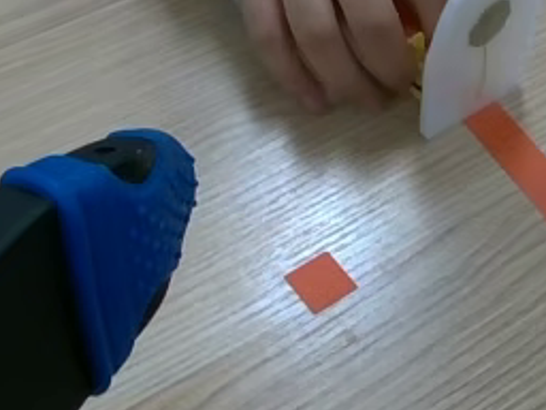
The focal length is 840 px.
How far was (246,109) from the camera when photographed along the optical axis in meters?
0.362

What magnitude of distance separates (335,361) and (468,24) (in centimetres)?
13.2

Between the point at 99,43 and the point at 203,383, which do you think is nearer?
the point at 203,383

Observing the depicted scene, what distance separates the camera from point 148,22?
390 millimetres

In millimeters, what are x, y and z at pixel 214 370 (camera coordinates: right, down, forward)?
(-20, 58, 307)

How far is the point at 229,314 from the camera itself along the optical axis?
0.317 metres

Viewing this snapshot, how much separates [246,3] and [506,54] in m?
0.109

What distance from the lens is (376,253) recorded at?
32.6cm

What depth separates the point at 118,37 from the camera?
38.6 centimetres

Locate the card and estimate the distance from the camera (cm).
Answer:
(478,35), 31.0 cm

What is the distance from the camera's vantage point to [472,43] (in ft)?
1.023

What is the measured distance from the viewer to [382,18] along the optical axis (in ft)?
1.038

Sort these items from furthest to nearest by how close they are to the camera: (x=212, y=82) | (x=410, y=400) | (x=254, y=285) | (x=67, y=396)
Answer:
1. (x=212, y=82)
2. (x=254, y=285)
3. (x=410, y=400)
4. (x=67, y=396)

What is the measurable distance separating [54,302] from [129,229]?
0.043ft

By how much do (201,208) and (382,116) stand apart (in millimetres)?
86

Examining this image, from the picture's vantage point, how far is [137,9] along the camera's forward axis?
0.395 m

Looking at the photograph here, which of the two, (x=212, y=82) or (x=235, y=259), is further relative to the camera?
(x=212, y=82)

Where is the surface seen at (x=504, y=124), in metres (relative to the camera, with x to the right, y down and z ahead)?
(0.099, -0.034, 0.351)
